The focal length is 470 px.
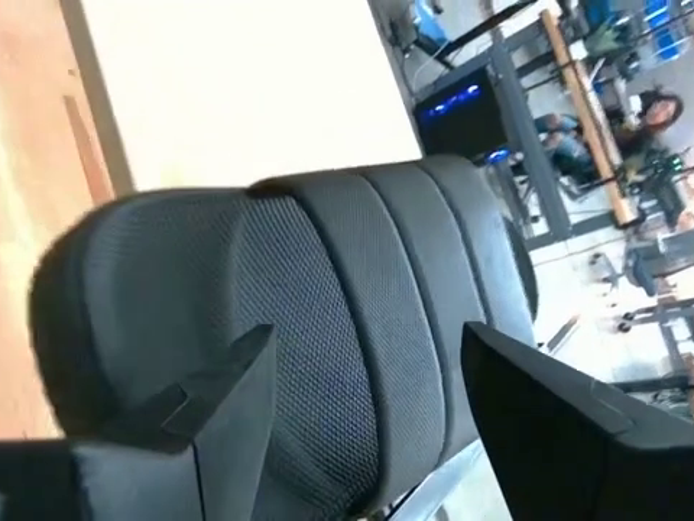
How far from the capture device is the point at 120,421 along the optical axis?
2.43 inches

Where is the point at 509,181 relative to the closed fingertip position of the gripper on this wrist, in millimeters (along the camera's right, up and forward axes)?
(1007, 511, 2845)

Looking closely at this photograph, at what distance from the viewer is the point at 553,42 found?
2626mm

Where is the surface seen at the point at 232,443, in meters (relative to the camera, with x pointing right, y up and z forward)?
(-0.018, -0.028, 0.071)

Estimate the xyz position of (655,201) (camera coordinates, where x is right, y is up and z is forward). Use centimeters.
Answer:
(185.1, 35.1, 284.5)

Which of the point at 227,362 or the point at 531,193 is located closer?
the point at 227,362

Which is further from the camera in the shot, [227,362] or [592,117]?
[592,117]

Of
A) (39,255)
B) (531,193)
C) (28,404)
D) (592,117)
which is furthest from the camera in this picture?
(531,193)

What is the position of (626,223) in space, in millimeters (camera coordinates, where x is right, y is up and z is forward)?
(1516, 200, 2571)

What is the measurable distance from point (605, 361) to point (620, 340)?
237 mm

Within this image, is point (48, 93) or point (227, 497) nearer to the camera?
point (227, 497)

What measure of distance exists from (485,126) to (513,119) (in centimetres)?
18.0

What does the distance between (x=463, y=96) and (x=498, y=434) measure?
283.6cm

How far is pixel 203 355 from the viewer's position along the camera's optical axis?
10.9cm

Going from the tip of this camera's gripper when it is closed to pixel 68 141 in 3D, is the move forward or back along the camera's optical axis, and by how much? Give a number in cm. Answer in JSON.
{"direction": "forward", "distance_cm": 16.5}

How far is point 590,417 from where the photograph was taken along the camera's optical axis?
6.5 centimetres

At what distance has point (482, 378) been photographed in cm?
9.4

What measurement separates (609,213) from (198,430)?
9.835ft

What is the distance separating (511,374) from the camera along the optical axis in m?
0.084

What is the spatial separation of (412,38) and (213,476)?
10.390 ft

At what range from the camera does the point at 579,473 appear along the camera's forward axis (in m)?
0.066

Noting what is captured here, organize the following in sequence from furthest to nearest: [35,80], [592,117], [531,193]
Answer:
[531,193] → [592,117] → [35,80]

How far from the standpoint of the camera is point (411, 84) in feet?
9.538

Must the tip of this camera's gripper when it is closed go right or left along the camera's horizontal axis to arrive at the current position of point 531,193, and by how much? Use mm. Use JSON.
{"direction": "right", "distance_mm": 1123}

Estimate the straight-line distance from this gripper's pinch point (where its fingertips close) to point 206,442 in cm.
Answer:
5.5

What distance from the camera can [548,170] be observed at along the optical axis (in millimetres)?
2696

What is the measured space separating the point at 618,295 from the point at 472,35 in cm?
235.8
